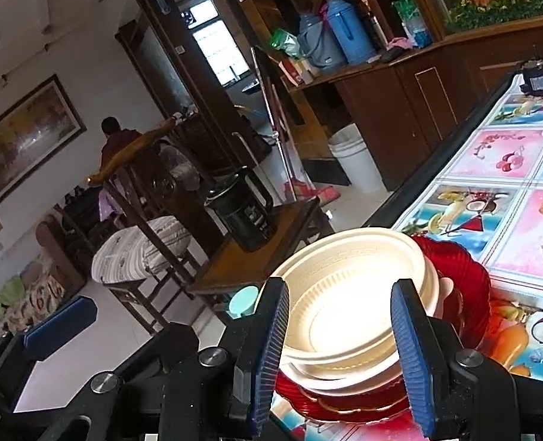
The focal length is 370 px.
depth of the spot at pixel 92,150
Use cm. Close to 459.6 centimetres.
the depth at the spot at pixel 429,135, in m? Somewhere near 1.543 metres.
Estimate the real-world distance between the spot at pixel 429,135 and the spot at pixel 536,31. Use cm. Just about 70.5 centimetres.
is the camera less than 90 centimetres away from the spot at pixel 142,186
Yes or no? No.
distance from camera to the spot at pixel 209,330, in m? 1.813 metres from the camera.
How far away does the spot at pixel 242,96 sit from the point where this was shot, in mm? Estimated at 4467 millimetres.
